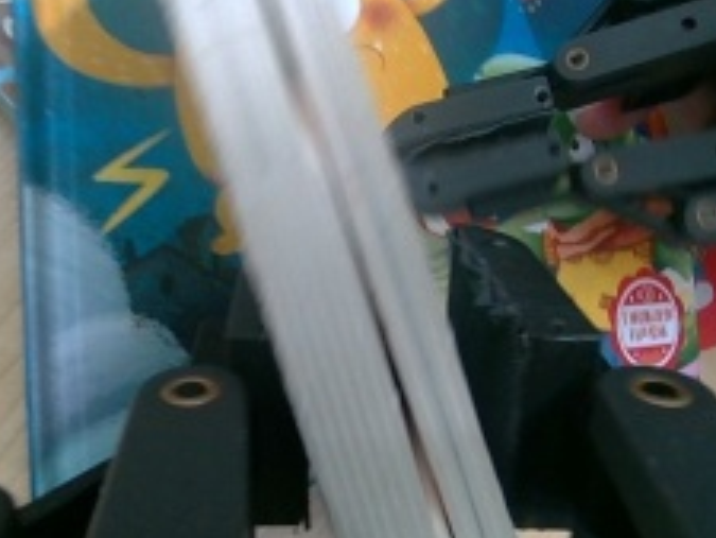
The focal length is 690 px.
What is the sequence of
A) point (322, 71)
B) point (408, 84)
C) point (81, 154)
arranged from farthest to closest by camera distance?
point (408, 84)
point (81, 154)
point (322, 71)

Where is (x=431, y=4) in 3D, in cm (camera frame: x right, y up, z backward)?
(2.1, 7.6, -20.2)

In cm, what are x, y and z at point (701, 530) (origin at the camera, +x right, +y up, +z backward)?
(2.7, -2.1, -5.6)

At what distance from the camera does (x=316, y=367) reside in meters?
0.07

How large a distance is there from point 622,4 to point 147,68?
4.54 inches

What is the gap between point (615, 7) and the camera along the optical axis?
174 millimetres

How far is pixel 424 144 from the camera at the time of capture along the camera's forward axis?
16.4 cm

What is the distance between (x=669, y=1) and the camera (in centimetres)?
17.0

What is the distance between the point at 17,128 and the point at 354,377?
0.369ft

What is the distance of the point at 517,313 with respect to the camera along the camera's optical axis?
8.3 centimetres

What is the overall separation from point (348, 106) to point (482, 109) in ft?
0.31

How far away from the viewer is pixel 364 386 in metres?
0.07

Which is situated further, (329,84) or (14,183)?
(14,183)

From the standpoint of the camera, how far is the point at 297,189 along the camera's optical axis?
7.2cm

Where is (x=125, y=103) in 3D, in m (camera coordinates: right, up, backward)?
(-0.054, 0.038, -0.157)

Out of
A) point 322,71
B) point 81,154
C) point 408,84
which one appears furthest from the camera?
point 408,84

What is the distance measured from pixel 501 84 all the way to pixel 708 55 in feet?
0.16

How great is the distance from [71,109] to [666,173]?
13.5 cm

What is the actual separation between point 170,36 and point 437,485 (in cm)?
13.0

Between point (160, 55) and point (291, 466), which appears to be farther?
point (160, 55)

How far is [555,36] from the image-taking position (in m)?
0.23

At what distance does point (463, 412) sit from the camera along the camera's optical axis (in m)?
0.08

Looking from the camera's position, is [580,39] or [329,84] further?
[580,39]
